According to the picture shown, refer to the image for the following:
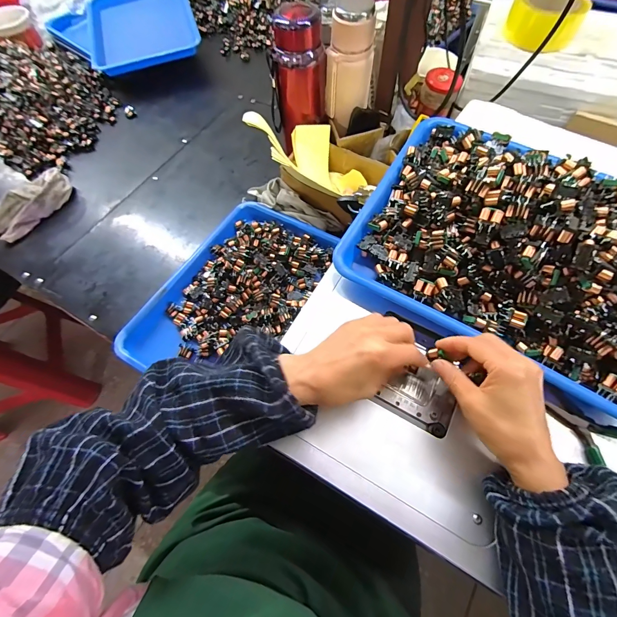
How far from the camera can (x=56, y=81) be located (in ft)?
2.406

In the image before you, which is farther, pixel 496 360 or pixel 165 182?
pixel 165 182

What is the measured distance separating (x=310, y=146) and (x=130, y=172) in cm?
38.8

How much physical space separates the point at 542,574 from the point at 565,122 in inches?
26.87

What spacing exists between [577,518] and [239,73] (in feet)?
3.467

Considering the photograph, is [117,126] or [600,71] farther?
[117,126]

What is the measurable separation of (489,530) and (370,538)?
24.4cm

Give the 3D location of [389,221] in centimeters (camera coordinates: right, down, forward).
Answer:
(9.0, -9.6, 35.7)

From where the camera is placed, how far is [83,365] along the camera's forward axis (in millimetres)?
1320

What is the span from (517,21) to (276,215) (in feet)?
1.681

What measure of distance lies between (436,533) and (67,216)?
751 millimetres

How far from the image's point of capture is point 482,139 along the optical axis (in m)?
0.370

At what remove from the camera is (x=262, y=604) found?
21.3cm

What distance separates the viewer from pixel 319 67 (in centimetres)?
49.8

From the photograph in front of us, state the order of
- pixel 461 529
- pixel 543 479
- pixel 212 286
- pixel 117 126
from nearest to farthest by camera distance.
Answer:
1. pixel 543 479
2. pixel 461 529
3. pixel 212 286
4. pixel 117 126

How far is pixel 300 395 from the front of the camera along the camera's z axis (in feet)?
0.859

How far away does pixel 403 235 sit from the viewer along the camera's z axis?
0.350m

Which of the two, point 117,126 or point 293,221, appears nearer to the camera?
point 293,221

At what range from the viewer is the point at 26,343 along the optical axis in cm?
125.8

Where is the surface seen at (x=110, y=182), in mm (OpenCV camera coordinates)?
(-405, -257, 659)

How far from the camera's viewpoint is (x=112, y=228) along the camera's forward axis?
588 millimetres

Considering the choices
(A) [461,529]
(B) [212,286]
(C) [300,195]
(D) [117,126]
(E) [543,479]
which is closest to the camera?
(E) [543,479]

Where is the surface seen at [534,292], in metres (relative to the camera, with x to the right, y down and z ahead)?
(0.216, -0.015, 0.309)
